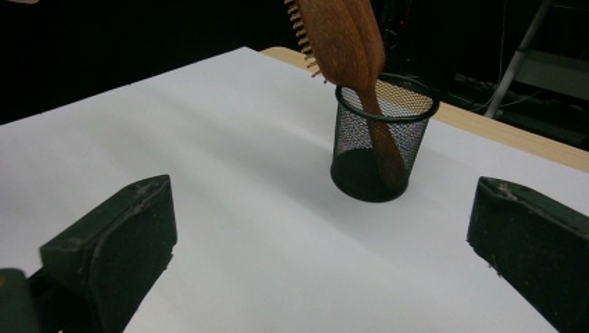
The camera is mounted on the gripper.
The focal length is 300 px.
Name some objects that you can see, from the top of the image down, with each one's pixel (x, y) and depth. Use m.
- wooden hairbrush: [342, 38], 0.257 m
- black mesh pen holder: [374, 156], 0.264 m

